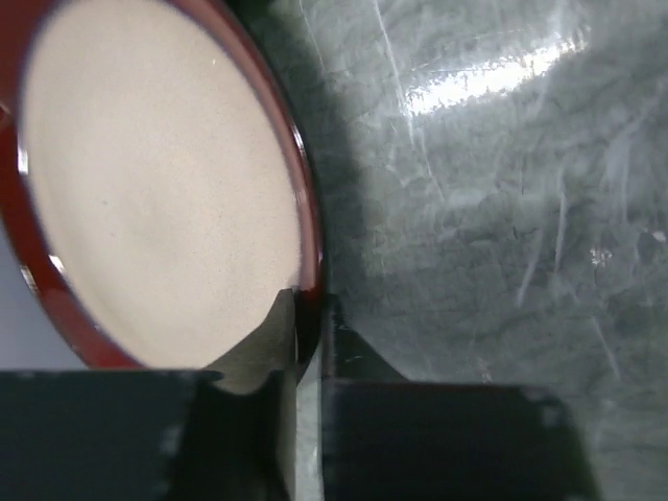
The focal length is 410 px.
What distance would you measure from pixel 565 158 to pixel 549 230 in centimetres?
2.0

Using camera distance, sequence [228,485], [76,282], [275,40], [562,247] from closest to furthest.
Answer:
[228,485] → [562,247] → [275,40] → [76,282]

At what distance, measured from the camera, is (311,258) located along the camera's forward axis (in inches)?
5.42

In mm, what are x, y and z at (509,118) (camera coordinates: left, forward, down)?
(-48, 111, -37)

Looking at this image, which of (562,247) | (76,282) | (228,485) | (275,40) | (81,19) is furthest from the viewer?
(76,282)

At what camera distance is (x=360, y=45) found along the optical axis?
12.4 cm

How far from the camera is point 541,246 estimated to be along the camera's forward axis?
0.117m

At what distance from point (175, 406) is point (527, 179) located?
4.31 inches

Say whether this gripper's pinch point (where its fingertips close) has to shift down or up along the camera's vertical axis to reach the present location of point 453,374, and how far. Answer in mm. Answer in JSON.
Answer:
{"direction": "down", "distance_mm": 25}

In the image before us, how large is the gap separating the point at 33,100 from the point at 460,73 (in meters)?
0.193

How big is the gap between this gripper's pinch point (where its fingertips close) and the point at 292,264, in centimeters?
1.8

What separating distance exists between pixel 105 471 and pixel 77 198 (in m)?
0.208

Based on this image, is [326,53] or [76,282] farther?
[76,282]

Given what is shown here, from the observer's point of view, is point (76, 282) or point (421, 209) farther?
point (76, 282)

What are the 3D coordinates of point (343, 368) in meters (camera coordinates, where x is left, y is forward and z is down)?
(-0.002, 0.080, 0.023)

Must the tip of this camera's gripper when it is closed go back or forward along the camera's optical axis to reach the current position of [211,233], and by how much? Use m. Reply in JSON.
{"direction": "forward", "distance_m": 0.020}

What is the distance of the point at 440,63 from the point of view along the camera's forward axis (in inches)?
4.51

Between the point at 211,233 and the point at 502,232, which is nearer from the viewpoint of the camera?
the point at 502,232

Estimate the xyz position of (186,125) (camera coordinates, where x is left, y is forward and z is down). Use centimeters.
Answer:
(5.7, 15.7, -4.9)

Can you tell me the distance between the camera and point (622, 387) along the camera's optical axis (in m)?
0.117

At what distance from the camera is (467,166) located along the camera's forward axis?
0.120m

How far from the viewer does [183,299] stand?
190mm

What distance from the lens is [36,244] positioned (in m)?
0.220

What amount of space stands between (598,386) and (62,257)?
0.252 m

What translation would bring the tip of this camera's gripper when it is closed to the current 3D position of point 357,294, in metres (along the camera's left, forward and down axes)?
(-0.015, 0.003, -0.002)

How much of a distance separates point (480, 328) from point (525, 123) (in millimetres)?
64

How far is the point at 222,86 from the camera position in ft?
0.476
